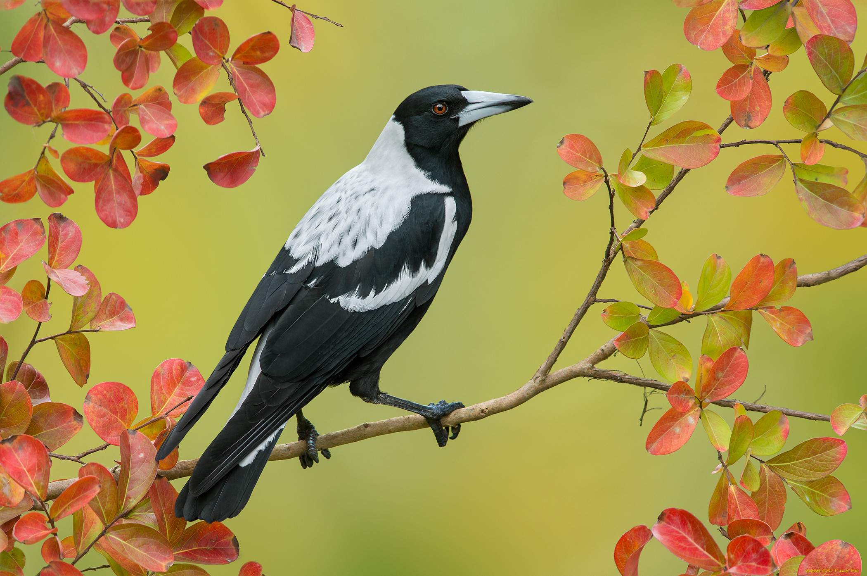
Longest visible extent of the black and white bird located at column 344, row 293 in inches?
Judging from the image, the black and white bird located at column 344, row 293 is about 14.2 inches long.
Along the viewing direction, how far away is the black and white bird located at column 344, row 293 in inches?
Relative to the camera, the black and white bird located at column 344, row 293 sits at a depth of 25.0 inches.
